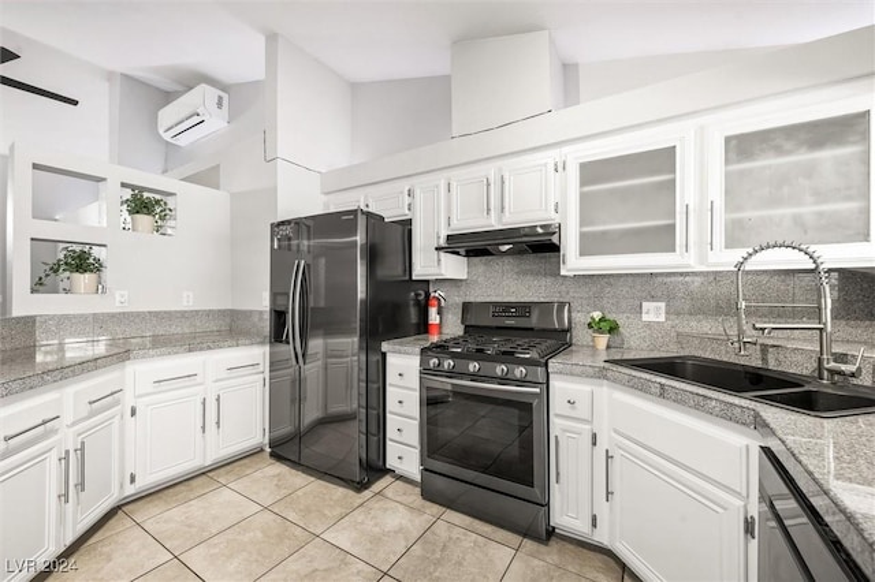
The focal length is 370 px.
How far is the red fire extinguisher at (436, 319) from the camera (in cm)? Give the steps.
Edges: (438, 290), (431, 342)
Real span ≈ 41.0 cm
Span in pixels = √((438 - 431)² + (342 - 290)²) = 52 px
Depth = focal length · real span / span in pixels = 370 · 41.0 / 52 = 291.7 cm
